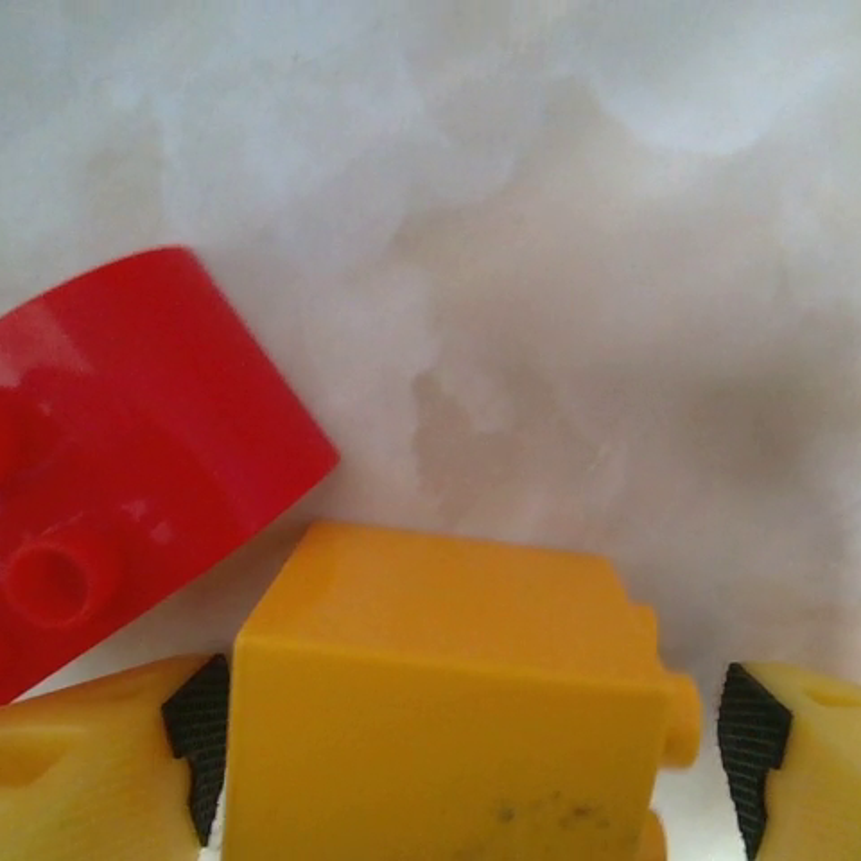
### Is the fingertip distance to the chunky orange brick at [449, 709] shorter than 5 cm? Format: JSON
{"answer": true}

